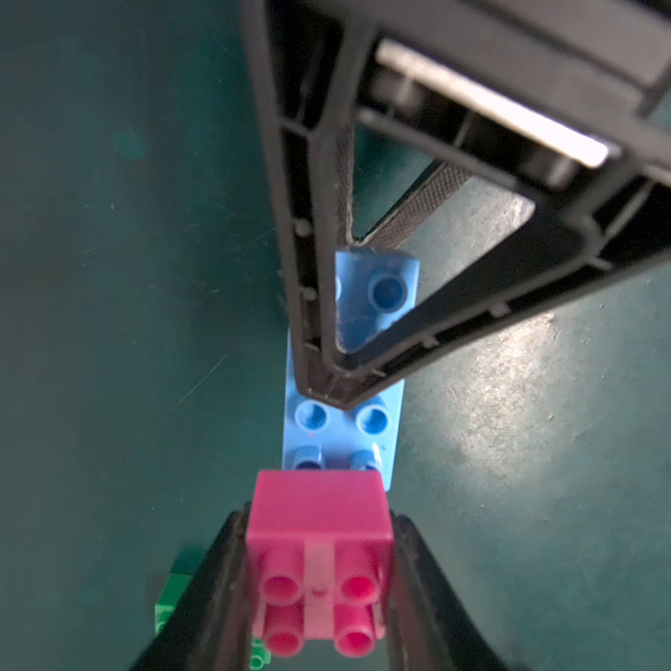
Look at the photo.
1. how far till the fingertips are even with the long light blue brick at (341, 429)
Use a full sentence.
Along the gripper's pointing direction, the long light blue brick at (341, 429) lies ahead of the fingertips by 2.4 centimetres.
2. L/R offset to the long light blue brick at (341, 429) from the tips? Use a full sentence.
The arm's lateral step to align the jaws with the long light blue brick at (341, 429) is 0.5 centimetres to the right.
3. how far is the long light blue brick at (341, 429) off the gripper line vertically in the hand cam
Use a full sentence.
Measured in the wrist cam image, the long light blue brick at (341, 429)'s vertical distance from the end effector's aim line is 1.3 centimetres up.
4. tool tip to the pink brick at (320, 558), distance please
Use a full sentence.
Measured from the fingertips, the pink brick at (320, 558) is 1.4 centimetres away.
